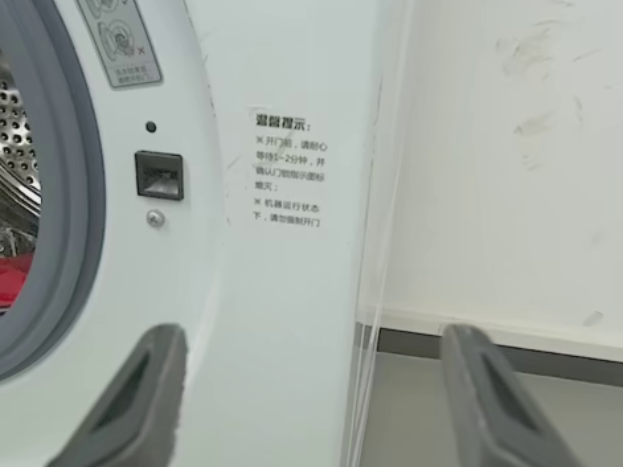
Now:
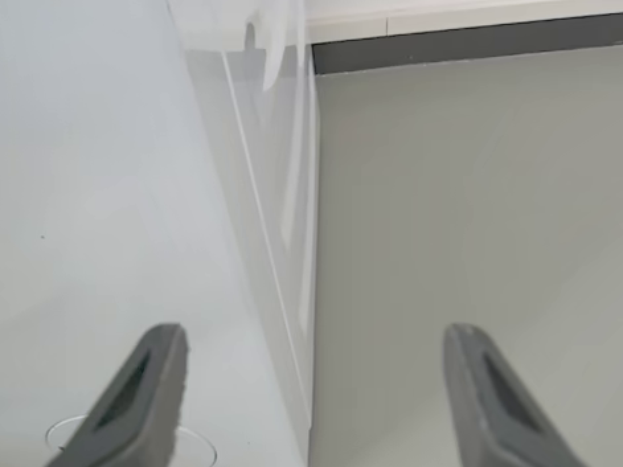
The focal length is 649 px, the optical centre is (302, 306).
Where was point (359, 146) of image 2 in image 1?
[402, 424]
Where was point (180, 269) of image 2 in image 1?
out of view
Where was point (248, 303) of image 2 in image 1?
out of view
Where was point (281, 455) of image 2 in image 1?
out of view
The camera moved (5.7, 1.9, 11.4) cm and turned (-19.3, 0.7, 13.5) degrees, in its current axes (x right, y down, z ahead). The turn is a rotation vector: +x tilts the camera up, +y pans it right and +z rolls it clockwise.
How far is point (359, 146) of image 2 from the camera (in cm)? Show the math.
Same point in image 1: (402, 424)
Lens distortion: small
With the camera's turn undone = (402, 424) rotated by (19.3, -0.7, -13.5) degrees = (393, 179)
Disparity in x = 393 - 359 = 34 px
Pixels from centre = 393 - 302 = 91 px
Depth = (focal length * move right - pixels from centre * move ahead) / disparity = (649 * 5.7 - 91 * 11.4) / 34 = (3699.3 - 1037.4) / 34 = 2661.9 / 34 = 78.3 cm
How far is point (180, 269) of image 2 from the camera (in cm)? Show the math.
Same point in image 1: out of view, so can't triangulate
Estimated depth ≈ 29.7 cm
